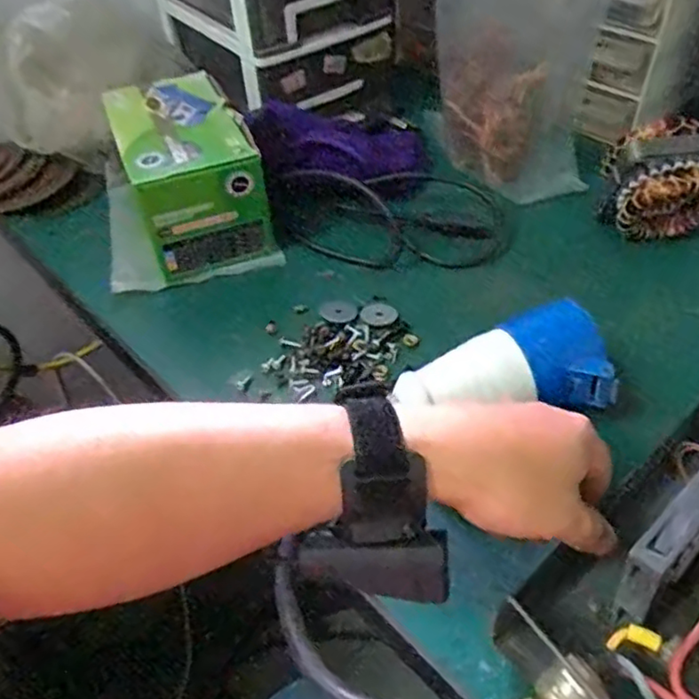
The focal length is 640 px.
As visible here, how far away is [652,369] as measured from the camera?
0.452 meters

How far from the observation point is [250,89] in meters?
0.656

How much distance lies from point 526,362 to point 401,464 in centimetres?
16.9

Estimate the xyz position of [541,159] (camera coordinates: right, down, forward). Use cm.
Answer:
(17.8, -17.6, 60.0)

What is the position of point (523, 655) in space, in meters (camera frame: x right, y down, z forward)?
(0.090, 0.158, 0.329)

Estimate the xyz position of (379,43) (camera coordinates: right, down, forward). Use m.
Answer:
(0.032, -0.324, 0.691)

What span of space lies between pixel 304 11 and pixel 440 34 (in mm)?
133

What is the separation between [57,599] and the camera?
0.264 m

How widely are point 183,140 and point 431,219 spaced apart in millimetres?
218

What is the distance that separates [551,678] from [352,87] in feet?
1.967

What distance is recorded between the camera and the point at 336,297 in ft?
1.736

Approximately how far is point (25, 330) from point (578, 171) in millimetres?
748

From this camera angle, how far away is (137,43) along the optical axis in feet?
2.152

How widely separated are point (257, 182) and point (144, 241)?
102 millimetres

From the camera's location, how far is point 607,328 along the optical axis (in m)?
0.488

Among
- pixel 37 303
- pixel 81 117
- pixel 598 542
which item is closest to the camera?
pixel 598 542

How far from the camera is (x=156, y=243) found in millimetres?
524

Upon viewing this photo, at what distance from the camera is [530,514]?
287 mm

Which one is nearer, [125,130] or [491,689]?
[491,689]

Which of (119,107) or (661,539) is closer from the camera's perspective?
(661,539)

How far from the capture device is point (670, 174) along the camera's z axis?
1.682 feet

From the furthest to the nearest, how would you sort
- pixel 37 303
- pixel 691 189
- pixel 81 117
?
pixel 37 303, pixel 81 117, pixel 691 189

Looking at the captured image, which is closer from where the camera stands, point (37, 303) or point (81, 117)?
point (81, 117)
